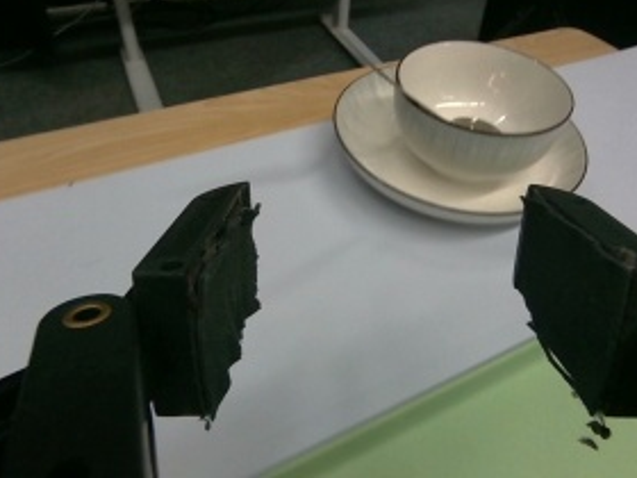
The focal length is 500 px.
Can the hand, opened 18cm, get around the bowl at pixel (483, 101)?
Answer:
yep
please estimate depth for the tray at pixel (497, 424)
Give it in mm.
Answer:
Depth: 232mm.
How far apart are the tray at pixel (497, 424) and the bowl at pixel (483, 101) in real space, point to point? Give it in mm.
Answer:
I get 228mm.
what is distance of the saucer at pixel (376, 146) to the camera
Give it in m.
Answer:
Its depth is about 0.368m.
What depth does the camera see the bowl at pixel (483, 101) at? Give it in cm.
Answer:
I'd say 36.7cm.
